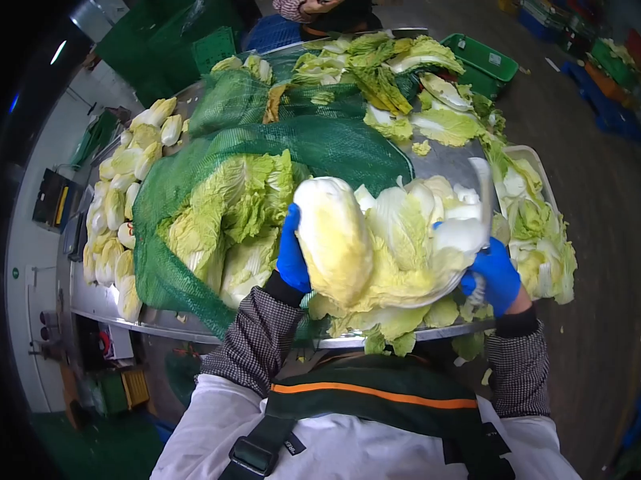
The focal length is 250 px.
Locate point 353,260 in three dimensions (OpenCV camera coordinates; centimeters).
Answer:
(3.9, 2.4, 28.6)

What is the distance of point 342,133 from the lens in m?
0.527

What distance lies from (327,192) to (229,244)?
12.72 inches

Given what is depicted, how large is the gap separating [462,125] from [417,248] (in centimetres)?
39.7

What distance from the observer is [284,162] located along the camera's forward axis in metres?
0.462

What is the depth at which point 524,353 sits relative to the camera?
0.696ft

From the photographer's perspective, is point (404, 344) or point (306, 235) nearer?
point (306, 235)

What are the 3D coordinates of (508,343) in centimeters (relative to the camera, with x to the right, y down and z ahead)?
(24.3, 13.8, 23.2)

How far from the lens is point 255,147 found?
478 millimetres

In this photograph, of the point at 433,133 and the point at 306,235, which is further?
the point at 433,133

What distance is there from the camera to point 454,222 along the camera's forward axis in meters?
0.278

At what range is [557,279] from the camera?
0.507 meters

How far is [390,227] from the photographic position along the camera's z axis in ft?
1.456

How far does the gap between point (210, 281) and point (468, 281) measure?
46.5cm

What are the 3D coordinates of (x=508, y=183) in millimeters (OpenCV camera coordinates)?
(661, -214, 671)

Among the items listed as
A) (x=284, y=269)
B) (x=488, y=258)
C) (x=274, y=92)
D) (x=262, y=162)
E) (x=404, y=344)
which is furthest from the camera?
(x=274, y=92)

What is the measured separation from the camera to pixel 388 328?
1.506 feet

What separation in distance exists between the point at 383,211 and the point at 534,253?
0.546 meters

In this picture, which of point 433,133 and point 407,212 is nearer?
point 407,212

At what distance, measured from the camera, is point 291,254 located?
1.173 ft

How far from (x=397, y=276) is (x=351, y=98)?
549 millimetres

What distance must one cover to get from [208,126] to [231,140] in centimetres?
22.5

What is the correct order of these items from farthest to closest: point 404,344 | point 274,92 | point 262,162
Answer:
point 274,92 > point 262,162 > point 404,344
